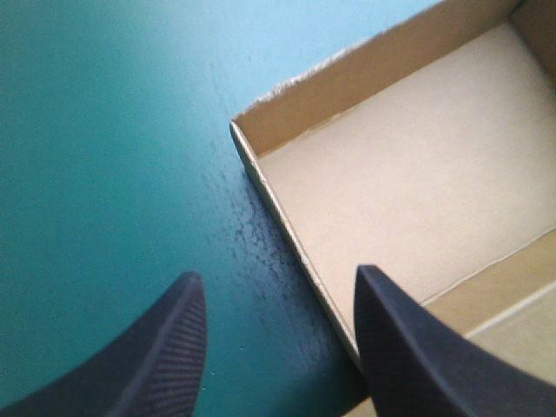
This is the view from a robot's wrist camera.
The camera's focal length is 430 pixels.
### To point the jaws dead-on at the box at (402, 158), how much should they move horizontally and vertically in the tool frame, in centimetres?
right 11.5 cm / down 4.0 cm

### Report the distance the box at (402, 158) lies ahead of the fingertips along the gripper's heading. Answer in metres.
approx. 0.267 m

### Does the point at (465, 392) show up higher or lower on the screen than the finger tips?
lower

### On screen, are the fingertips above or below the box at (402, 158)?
below

